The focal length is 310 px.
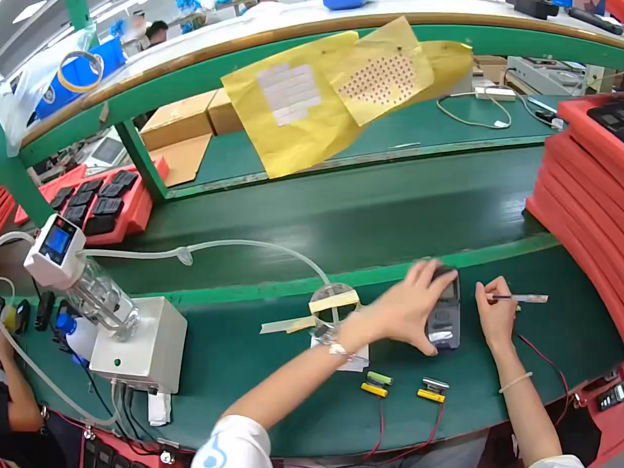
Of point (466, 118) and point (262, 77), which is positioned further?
point (466, 118)

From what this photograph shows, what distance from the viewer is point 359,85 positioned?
333 millimetres

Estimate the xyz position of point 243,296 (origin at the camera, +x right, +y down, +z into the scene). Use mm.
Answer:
(-137, 125, 607)

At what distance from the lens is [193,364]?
0.517 meters

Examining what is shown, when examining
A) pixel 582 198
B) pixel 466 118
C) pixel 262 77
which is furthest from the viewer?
pixel 466 118

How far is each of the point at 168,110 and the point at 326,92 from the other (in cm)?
96.3

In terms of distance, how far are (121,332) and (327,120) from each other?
494mm

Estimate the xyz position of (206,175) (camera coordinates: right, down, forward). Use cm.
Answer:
(-33.7, -18.0, 93.0)

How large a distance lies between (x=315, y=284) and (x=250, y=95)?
1.273 feet

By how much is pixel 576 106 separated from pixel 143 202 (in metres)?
1.042

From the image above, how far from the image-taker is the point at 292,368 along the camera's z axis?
0.348 meters

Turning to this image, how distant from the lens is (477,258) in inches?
19.56

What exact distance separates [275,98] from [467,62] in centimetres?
24.2

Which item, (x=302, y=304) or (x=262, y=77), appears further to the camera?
(x=302, y=304)

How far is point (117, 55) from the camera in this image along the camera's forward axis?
44.5 cm

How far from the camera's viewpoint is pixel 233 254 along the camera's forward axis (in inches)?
60.06

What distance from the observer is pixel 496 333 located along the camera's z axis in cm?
39.8

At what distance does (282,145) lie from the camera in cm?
39.4

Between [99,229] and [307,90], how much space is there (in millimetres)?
736

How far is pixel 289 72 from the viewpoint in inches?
12.63

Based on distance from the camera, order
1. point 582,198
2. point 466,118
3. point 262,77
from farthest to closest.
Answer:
1. point 466,118
2. point 582,198
3. point 262,77

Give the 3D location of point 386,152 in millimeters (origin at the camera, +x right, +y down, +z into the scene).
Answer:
(206, -225, 824)
